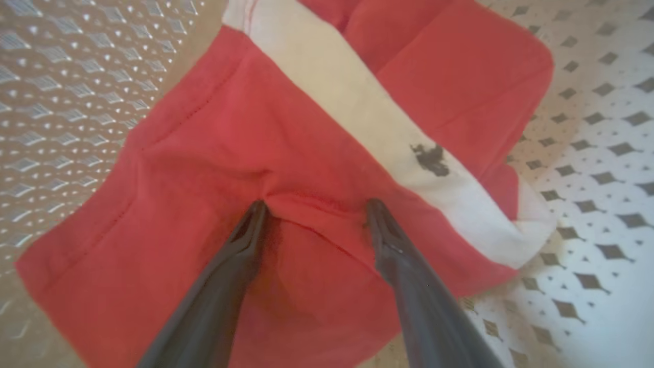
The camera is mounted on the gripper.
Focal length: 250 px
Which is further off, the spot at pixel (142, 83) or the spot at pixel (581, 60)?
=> the spot at pixel (142, 83)
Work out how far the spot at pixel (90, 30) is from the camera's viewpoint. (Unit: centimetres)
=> 9.1 cm
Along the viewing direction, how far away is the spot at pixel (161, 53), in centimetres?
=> 12.5 cm
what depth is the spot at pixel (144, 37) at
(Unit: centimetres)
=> 11.3 cm
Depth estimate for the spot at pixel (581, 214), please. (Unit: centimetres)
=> 9.7 cm
